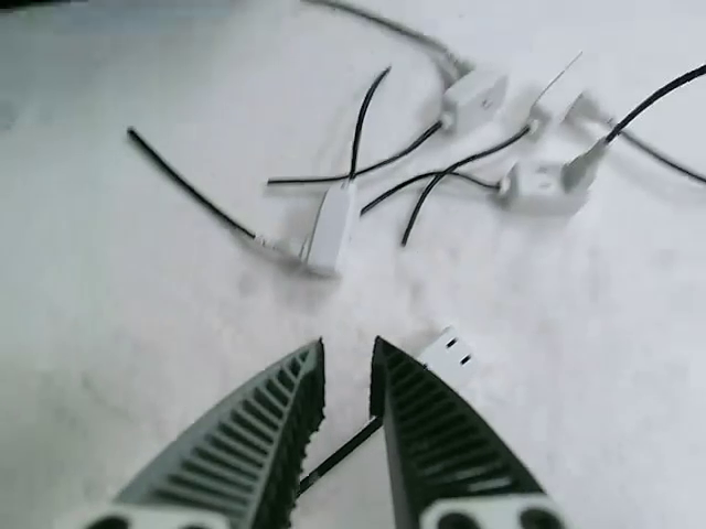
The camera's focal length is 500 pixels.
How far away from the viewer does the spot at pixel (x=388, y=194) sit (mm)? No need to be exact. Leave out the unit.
338
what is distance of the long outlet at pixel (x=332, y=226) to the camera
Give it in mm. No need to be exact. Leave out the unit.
294
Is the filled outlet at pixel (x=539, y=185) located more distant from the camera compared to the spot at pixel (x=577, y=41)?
no
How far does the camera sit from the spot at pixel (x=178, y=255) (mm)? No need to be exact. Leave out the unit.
322
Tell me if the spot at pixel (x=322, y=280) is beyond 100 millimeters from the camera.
yes
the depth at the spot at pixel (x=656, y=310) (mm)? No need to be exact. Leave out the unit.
312
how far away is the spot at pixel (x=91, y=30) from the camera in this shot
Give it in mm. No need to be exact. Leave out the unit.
398
